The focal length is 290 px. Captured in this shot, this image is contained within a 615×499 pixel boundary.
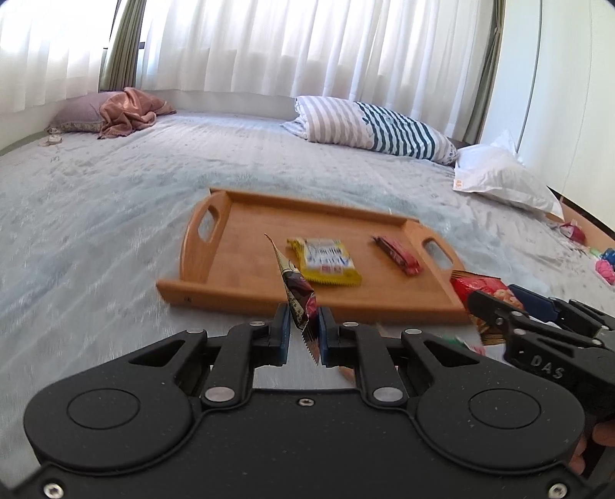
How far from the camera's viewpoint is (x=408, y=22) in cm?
129.7

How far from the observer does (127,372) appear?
0.060 metres

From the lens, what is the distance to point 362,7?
4.046ft

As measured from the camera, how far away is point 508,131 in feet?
4.141

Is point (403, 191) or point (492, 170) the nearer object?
point (403, 191)

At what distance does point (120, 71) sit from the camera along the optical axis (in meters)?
1.096

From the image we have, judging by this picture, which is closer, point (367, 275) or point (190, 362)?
point (190, 362)

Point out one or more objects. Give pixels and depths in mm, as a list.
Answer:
- pink blanket (127, 109): 913 mm
- yellow snack packet (327, 261): 326 mm
- wooden tray (238, 265): 315 mm
- striped pillow (369, 127): 1223 mm
- red bar (398, 255): 376 mm
- white pillow (500, 177): 885 mm

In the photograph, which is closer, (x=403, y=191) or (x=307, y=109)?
(x=403, y=191)

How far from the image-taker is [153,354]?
7.7 cm

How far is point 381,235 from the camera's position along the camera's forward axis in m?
0.450

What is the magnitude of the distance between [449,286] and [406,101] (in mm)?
1612

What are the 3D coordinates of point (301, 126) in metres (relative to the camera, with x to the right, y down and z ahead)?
(-0.021, -0.524, 1.228)

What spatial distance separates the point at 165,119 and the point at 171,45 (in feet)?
1.855

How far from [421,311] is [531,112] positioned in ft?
5.117

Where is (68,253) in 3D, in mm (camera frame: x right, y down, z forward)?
(-276, 13, 249)

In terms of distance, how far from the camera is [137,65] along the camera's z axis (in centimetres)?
121.4

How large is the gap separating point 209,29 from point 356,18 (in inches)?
33.08
